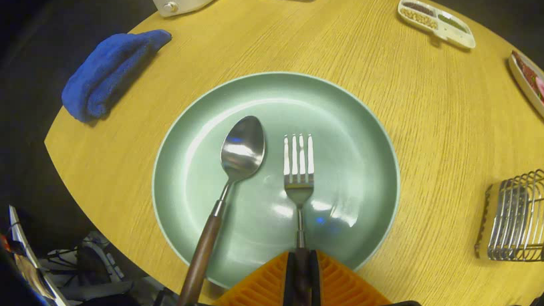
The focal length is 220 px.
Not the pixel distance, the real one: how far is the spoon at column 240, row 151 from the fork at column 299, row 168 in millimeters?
50 mm
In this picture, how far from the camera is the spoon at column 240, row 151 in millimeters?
179 mm
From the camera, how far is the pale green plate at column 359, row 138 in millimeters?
172 mm
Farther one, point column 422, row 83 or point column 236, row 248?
point column 422, row 83
